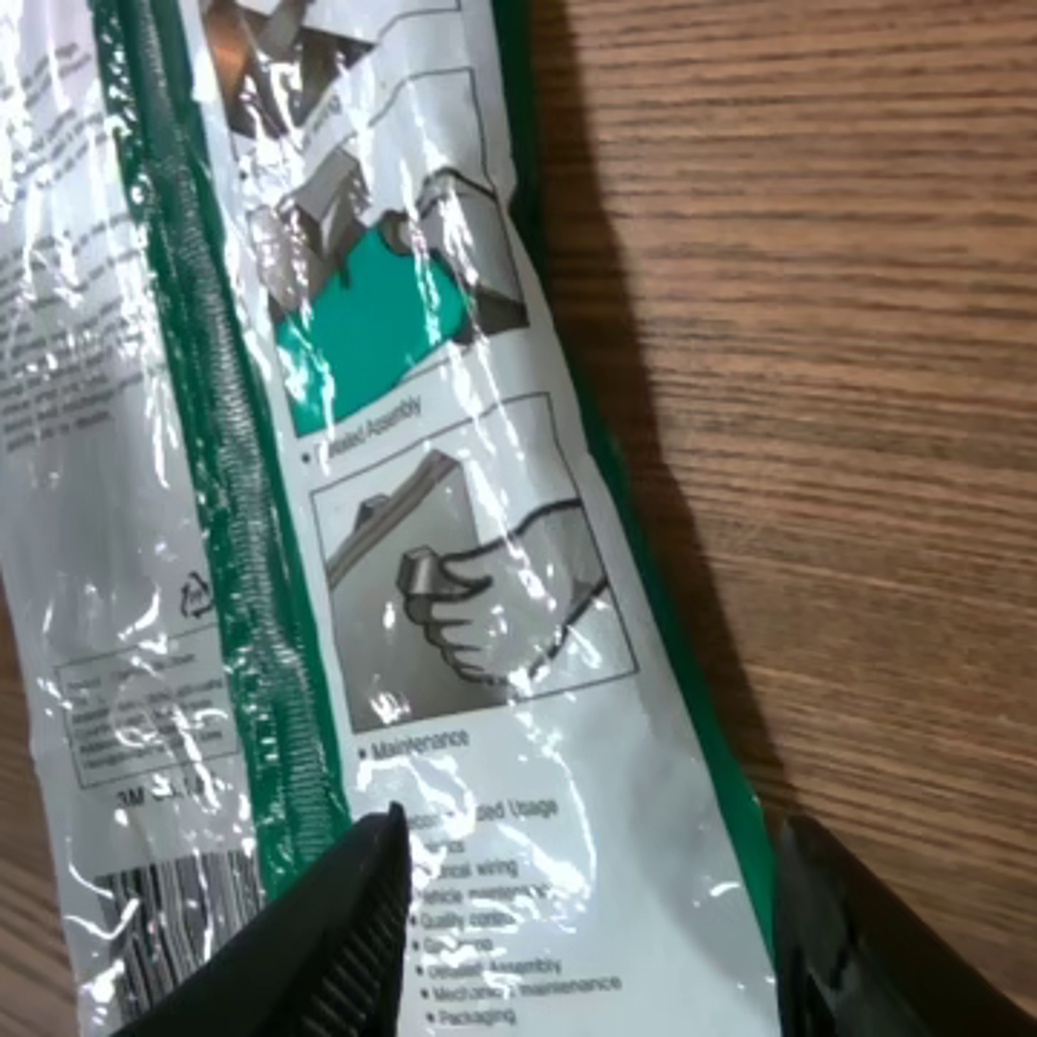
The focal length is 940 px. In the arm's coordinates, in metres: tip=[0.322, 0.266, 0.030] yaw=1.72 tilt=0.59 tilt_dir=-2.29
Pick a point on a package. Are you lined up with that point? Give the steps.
Package: pixel (341, 609)
Going straight down, the gripper lands at: (675, 789)
Gap right in the image ≈ -0.052 m
Gap up in the image ≈ 0.021 m
Image right, in the arm's axes = (cos(yaw), sin(yaw)) = (cos(1.72), sin(1.72)) = (-0.149, 0.989)
Image up, in the arm's axes = (-sin(yaw), cos(yaw)) = (-0.989, -0.149)
Move = gap right × image right + gap up × image up = -0.052 × (-0.149, 0.989) + 0.021 × (-0.989, -0.149) = (-0.013, -0.055) m
Goal = tip + move = (0.322, 0.266) + (-0.013, -0.055) = (0.309, 0.211) m
Length of the move = √((-0.013)² + (-0.055)²) = 0.057 m
Lined up (within 0.02 m)? 0.057 ≥ 0.02, so no
